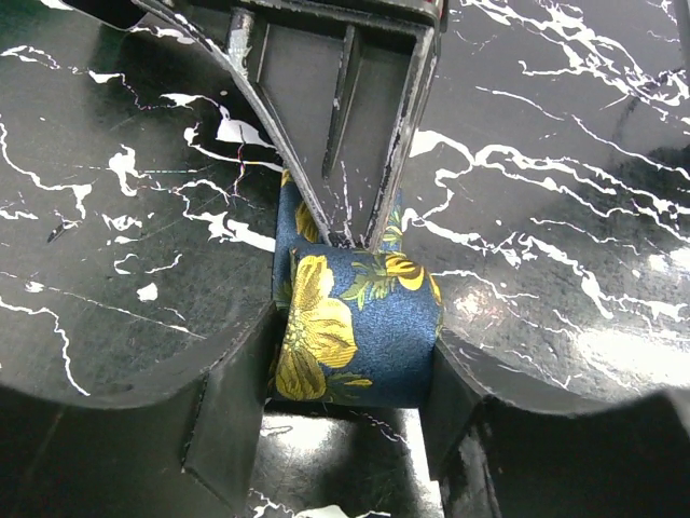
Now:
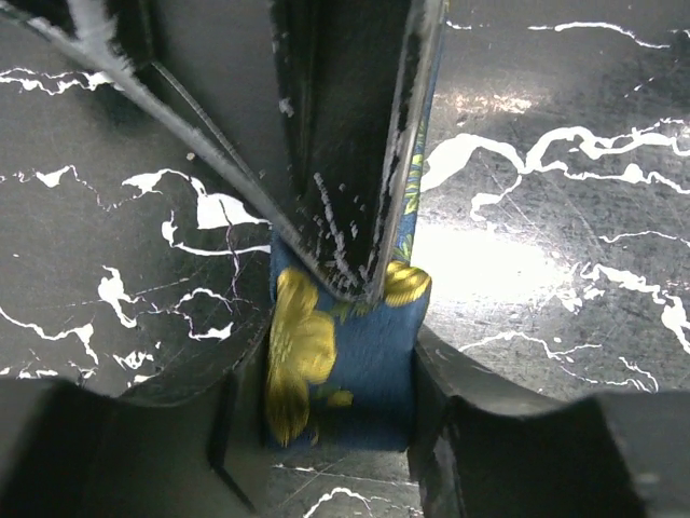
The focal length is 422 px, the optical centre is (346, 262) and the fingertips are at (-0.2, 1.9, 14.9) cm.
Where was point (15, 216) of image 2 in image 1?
[56, 93]
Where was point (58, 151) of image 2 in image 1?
[115, 62]
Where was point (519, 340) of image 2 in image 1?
[472, 279]
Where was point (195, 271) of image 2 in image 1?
[204, 167]
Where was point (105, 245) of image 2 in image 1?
[129, 131]
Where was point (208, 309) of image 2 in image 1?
[207, 197]
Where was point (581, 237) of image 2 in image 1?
[517, 215]
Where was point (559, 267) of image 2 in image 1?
[501, 231]
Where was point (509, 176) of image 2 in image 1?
[463, 164]
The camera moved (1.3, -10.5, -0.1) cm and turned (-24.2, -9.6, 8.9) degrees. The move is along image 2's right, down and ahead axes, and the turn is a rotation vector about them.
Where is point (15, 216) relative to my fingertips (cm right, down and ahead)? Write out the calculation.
Same point in image 1: (56, 93)
Lens distortion: small
Corrected for the turn = (56, 93) rotated by (24.2, 9.6, -8.9) degrees = (49, -76)
Parallax in y = -76 - 216 = -292 px
Pixels from centre = -76 - 262 = -338 px
Depth = (focal length * move down - pixels from centre * move ahead) / parallax = (422 * (-10.5) - (-338) * (-0.1)) / (-292) = (-4431 - 33.8) / (-292) = -4464.8 / (-292) = 15.3 cm
Right of the camera: about -12.2 cm
Down from the camera: about -1.7 cm
From the fingertips = (right, down, depth) - fingertips = (-12.2, -1.7, 15.3) - (-0.2, 1.9, 14.9) = (-12.0, -3.6, 0.4) cm
Would closing now pinch that exact spot? no
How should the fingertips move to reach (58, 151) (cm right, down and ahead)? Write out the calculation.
Same point in image 1: (115, 62)
Lens distortion: small
Corrected for the turn = (115, 62) rotated by (24.2, 9.6, -8.9) degrees = (92, -142)
Parallax in y = -142 - 151 = -293 px
Pixels from centre = -142 - 262 = -404 px
Depth = (focal length * move down - pixels from centre * move ahead) / parallax = (422 * (-10.5) - (-404) * (-0.1)) / (-293) = (-4431 - 40.4) / (-293) = -4471.4 / (-293) = 15.3 cm
Right of the camera: about -10.6 cm
Down from the camera: about -4.1 cm
From the fingertips = (right, down, depth) - fingertips = (-10.6, -4.1, 15.3) - (-0.2, 1.9, 14.9) = (-10.4, -6.0, 0.4) cm
Would closing now pinch that exact spot? no
